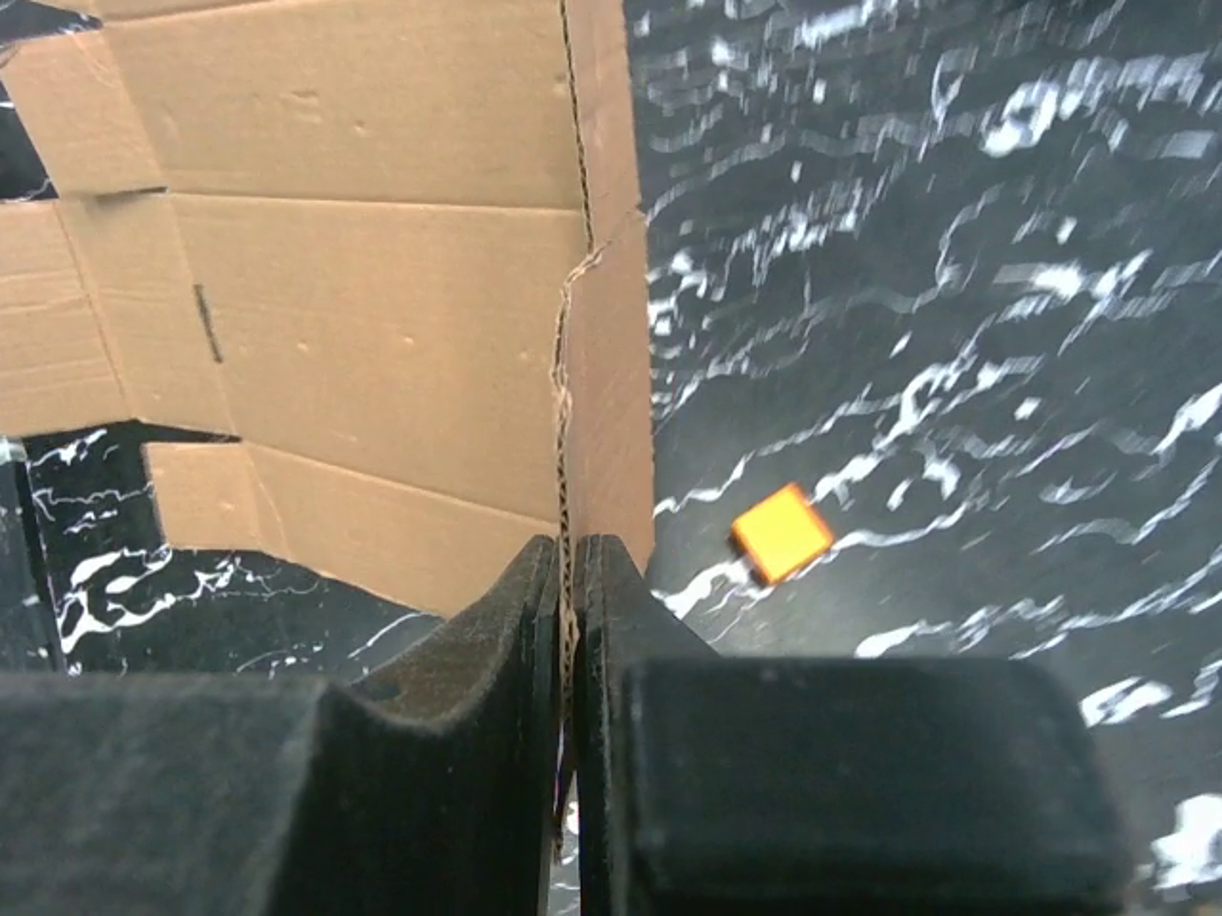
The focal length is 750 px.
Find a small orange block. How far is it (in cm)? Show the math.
Pixel: (783, 533)
Endpoints: (749, 556), (816, 511)
Span in the image = √((816 − 749)² + (556 − 511)²) = 81 px
Real span ≈ 3.1 cm
Depth = focal length × real span ÷ span in the image = 750 × 3.1 ÷ 81 = 28.7 cm
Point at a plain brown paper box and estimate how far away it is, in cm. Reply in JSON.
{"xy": [340, 237], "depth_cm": 20.3}
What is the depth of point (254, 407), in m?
0.26
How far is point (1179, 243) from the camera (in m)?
0.34
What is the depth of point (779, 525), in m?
0.29
